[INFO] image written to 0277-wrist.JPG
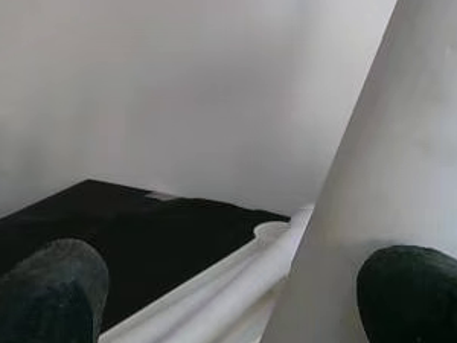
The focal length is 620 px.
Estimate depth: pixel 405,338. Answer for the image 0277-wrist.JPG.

Around 8 cm

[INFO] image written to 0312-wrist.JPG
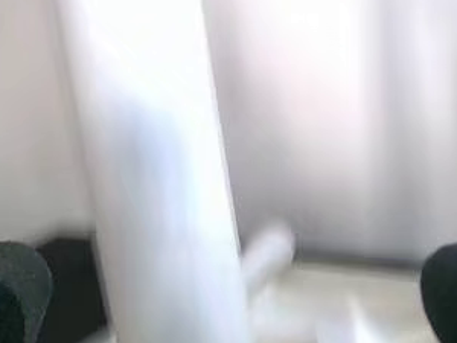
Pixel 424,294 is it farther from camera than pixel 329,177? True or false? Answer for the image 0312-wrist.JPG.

False

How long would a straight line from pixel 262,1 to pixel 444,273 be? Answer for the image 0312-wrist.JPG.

Around 74 cm

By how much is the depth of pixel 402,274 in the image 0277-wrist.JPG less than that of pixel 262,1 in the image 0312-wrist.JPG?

71 cm

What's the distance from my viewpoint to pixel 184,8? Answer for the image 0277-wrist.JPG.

Around 84 cm

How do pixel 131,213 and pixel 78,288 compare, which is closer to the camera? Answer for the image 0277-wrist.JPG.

Pixel 78,288

